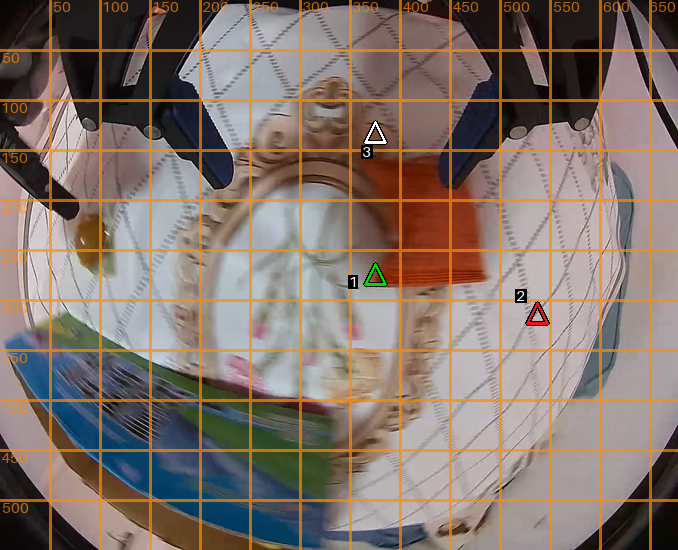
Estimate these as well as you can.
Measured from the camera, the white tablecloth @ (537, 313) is 17.2 cm away.
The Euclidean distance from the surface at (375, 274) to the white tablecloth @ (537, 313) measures 15.0 cm.
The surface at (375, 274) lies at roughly 16.1 cm from the camera.
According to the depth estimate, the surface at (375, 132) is 15.6 cm from the camera.
